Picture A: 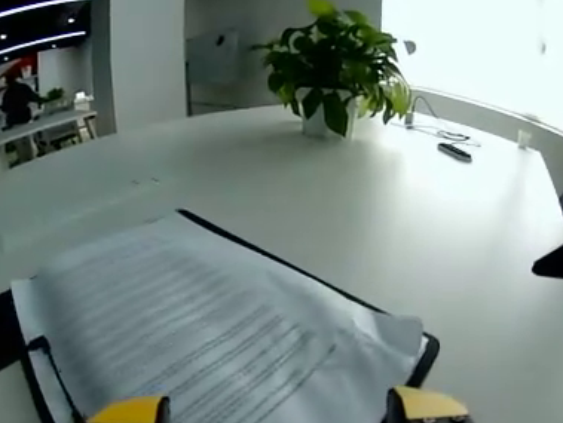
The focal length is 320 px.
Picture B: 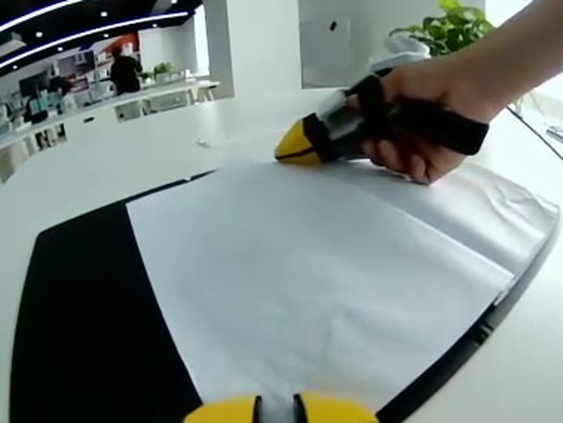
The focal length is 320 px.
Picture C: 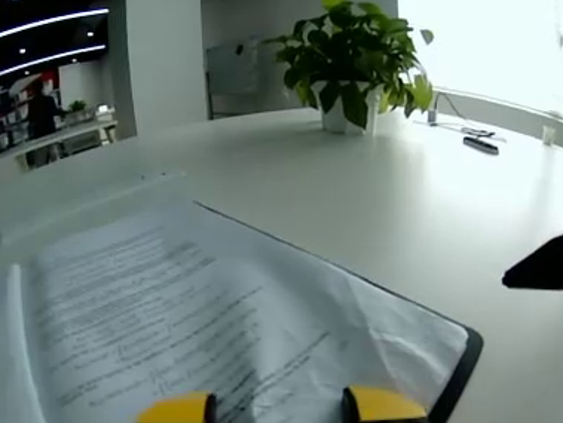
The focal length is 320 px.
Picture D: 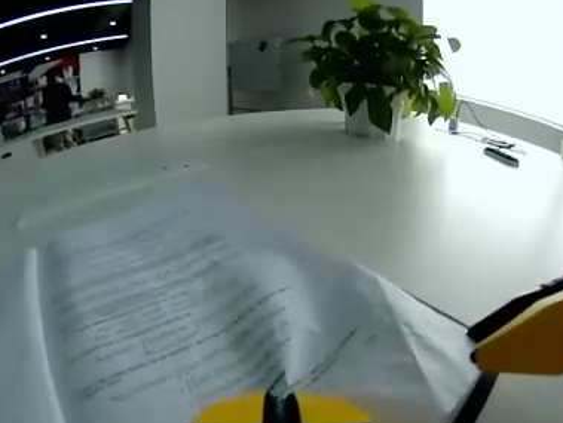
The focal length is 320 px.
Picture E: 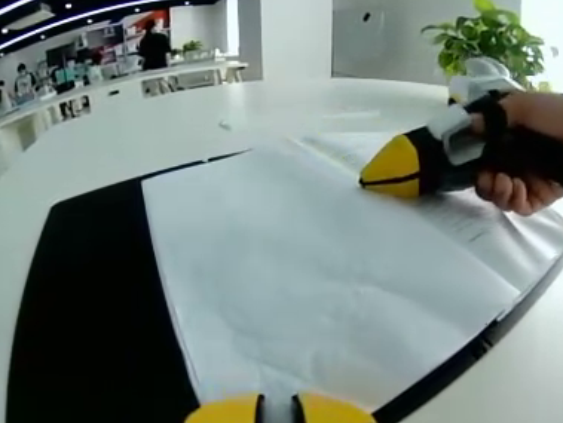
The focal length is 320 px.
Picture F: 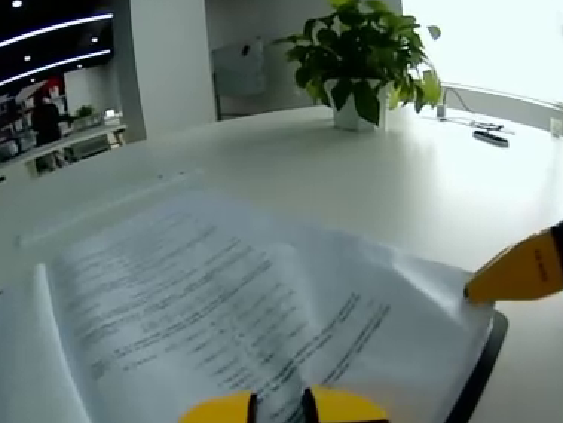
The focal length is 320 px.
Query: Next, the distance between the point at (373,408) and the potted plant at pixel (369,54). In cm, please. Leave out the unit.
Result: 61.4
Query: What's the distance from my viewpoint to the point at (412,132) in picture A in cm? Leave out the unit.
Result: 98.2
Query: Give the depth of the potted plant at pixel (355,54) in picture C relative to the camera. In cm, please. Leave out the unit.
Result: 59.0
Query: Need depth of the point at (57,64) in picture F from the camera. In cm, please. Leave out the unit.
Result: 459.5
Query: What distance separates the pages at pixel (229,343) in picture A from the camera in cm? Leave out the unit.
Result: 18.2
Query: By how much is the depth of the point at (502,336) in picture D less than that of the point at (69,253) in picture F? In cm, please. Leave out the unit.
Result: 14.9
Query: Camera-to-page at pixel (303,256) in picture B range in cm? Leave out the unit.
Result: 19.8
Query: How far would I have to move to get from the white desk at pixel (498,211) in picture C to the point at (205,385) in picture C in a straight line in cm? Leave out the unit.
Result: 36.1
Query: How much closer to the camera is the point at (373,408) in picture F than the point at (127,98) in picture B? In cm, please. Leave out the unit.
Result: 213.9
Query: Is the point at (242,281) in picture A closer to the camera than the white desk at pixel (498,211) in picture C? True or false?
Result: true
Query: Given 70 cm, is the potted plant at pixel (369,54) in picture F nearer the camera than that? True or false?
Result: true
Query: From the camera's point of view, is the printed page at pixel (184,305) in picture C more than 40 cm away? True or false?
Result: false
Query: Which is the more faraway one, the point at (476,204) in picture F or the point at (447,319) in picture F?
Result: point at (476,204) in picture F
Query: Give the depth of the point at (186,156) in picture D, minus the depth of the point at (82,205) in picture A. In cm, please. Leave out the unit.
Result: 13.3
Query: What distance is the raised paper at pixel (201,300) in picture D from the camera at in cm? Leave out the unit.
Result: 16.9
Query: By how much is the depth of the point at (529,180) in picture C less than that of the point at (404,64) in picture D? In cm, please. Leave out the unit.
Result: 8.0
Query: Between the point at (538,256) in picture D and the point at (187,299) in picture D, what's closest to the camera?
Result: point at (187,299) in picture D
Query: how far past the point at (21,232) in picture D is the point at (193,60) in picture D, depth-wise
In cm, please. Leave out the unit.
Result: 226.6
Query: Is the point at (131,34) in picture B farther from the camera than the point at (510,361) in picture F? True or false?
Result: true
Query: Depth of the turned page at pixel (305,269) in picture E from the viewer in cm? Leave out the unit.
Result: 18.1
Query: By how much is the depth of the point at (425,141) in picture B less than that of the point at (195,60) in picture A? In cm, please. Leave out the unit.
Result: 297.6
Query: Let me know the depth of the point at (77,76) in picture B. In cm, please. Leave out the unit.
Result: 382.2
